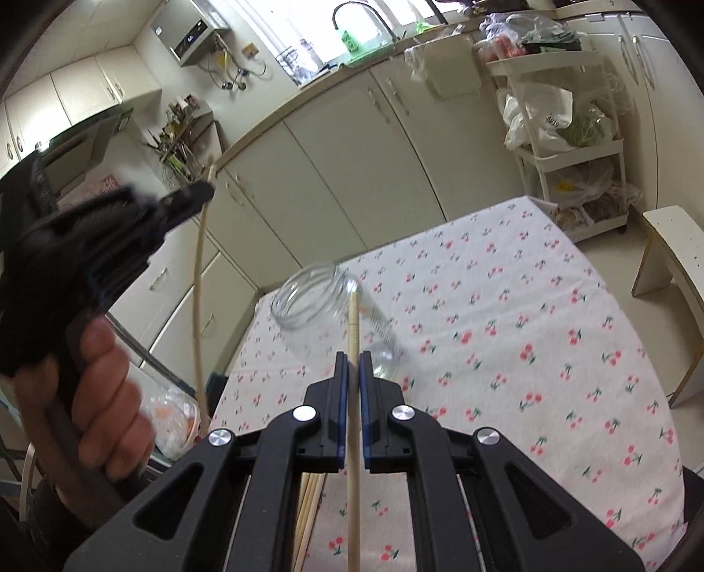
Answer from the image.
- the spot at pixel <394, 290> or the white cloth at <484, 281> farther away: The spot at pixel <394, 290>.
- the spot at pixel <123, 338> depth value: 65 cm.
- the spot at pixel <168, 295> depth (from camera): 105 cm.
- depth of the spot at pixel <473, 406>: 19 cm.
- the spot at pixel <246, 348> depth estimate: 43 cm.
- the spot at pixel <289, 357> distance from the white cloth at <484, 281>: 26 cm.
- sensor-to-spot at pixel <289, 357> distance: 36 cm.
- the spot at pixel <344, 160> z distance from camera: 92 cm.
